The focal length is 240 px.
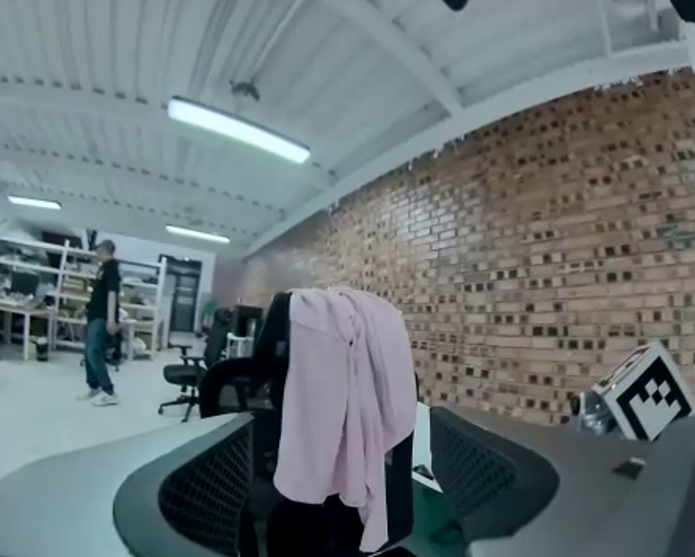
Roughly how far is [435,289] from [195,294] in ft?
17.098

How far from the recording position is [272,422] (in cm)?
37.9

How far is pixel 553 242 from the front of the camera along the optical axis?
98.9 centimetres

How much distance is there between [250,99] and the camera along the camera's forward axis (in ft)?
4.503

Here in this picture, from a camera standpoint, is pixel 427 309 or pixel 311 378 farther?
pixel 427 309

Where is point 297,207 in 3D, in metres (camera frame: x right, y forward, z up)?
(-0.810, 3.725, 1.152)

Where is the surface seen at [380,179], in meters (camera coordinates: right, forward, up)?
(0.308, 2.133, 0.932)

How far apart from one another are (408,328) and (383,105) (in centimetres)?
186.8

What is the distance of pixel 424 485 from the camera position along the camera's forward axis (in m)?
0.635

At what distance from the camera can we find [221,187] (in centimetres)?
326.2

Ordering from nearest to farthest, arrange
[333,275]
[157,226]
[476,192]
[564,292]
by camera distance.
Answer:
[564,292] < [476,192] < [333,275] < [157,226]

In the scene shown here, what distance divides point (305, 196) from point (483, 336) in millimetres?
3122

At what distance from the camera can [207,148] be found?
236.8 cm

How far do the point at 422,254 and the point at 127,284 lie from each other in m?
5.130

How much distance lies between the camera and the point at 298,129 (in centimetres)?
215.5

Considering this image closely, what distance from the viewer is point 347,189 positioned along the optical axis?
8.339ft

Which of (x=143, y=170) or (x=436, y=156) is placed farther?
(x=143, y=170)

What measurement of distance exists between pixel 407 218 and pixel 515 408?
1.464m

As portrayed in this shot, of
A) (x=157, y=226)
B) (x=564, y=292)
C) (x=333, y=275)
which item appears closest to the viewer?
(x=564, y=292)

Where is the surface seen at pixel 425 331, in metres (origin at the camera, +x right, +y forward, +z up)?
(0.520, 1.493, -0.350)

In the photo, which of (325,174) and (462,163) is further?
(325,174)

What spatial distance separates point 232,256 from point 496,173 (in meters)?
5.309

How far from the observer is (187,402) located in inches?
77.60
